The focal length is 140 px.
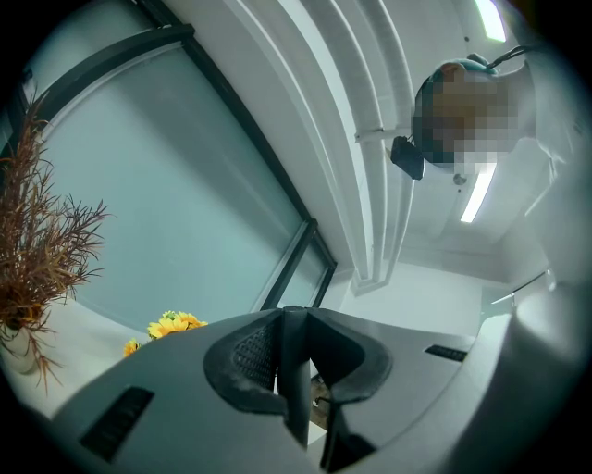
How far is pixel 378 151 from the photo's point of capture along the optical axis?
0.704 metres

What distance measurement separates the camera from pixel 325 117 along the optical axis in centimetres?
69.0

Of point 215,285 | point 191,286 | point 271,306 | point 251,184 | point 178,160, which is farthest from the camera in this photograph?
point 271,306

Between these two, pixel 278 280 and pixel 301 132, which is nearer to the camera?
pixel 301 132

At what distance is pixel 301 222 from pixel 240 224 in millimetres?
616

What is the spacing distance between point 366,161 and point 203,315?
4.541 feet

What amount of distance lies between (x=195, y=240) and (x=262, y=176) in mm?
573

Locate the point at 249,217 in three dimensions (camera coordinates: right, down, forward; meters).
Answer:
(-0.289, -0.137, 0.851)

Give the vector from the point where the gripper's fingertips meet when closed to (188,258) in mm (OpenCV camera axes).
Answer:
(-536, 45, 481)

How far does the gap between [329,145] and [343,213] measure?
1.758 ft

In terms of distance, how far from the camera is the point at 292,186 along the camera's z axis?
103.8 cm

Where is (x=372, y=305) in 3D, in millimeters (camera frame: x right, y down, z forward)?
(1394, 1215, 2205)

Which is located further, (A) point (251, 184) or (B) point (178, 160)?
(A) point (251, 184)

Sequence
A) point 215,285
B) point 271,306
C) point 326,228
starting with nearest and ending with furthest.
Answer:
point 215,285 → point 271,306 → point 326,228

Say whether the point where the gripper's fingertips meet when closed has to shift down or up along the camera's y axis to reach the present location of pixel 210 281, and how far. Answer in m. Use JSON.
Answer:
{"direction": "down", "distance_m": 0.187}

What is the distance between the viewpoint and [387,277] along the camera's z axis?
6.856ft

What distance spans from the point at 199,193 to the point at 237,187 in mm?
222

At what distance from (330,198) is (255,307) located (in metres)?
0.975

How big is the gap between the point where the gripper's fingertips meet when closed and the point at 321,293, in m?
1.793

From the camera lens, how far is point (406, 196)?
84.7cm

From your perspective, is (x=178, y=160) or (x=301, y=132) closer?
(x=178, y=160)

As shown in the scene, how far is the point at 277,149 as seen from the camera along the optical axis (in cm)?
81.0

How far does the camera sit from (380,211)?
1.086m

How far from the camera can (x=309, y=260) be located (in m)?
1.503

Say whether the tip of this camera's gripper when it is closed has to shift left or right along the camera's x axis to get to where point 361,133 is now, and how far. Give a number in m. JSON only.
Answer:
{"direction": "right", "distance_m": 0.375}

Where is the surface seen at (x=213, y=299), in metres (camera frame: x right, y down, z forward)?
(-0.477, 0.353, 0.711)

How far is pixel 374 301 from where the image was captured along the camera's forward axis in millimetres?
2232
